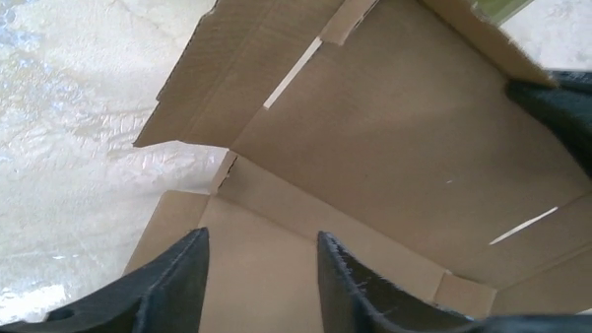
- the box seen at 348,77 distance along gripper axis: 88 millimetres
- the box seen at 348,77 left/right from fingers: right 42 millimetres
